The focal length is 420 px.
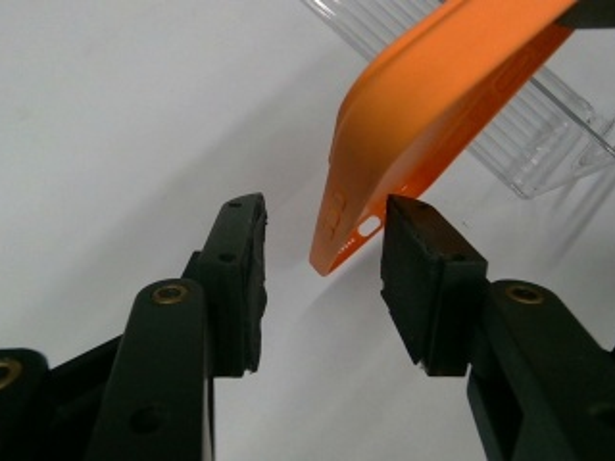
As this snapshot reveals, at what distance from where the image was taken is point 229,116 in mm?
260

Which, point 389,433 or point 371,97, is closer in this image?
point 371,97

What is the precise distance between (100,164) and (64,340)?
0.10m

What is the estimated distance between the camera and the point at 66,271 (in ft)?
0.74

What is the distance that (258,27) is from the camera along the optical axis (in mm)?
276

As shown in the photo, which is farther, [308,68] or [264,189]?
[308,68]

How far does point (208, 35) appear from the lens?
0.884ft

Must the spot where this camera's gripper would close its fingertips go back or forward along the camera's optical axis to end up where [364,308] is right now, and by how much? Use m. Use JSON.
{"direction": "forward", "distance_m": 0.135}

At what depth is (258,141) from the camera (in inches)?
10.20

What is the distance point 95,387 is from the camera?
0.206ft

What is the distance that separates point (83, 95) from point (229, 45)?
9.6 cm

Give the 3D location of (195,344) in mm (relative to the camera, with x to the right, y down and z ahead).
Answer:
(-17, 17, 61)

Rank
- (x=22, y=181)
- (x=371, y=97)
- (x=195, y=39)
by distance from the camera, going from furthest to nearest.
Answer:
(x=195, y=39) → (x=22, y=181) → (x=371, y=97)

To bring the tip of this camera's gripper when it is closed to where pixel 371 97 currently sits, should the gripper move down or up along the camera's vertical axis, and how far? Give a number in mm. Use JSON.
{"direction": "up", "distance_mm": 24}

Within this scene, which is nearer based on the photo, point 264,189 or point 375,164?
point 375,164

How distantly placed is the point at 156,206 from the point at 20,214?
0.07 meters

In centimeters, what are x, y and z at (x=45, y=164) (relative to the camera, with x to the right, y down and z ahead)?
(-15.1, -3.8, 23.5)

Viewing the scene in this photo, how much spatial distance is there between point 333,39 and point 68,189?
19.4 centimetres

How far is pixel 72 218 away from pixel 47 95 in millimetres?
79

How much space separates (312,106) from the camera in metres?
0.27

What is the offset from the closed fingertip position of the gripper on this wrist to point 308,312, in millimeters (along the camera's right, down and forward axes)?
(-7, 45, 130)

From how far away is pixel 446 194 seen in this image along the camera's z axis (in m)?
0.27

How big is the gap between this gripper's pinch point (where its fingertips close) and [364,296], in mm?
144

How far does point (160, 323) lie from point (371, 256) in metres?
0.20

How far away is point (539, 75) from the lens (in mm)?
301

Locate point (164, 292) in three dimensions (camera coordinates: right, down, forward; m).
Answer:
(-0.025, 0.011, 0.073)

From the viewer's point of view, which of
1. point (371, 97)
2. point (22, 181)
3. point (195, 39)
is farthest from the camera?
point (195, 39)
